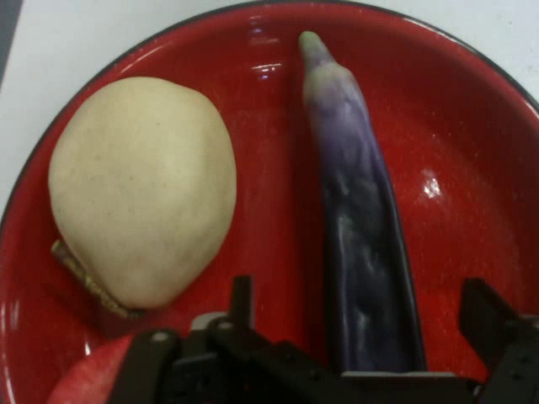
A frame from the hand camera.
The width of the pale potato at pixel (143,167) is 3.2 inches.
Measured in 3D, the distance from the purple eggplant at pixel (373,327) to the pale potato at pixel (143,167) is 4.3 inches.
